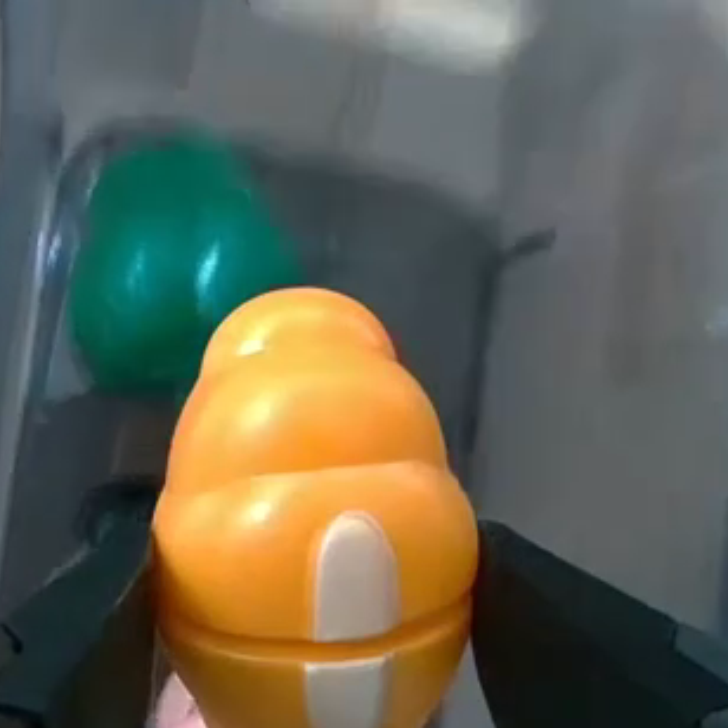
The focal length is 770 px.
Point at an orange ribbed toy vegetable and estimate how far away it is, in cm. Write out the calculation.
Position in the image: (315, 523)
Edge pixels: (157, 542), (476, 542)
Size in the image = 476 - 157 = 319 px
Actual size ~ 4.0 cm
Depth = focal length * actual size / size in the image = 770 * 4.0 / 319 = 9.7 cm
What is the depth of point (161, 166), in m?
0.161
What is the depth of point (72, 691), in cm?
6.7
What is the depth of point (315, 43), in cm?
21.3
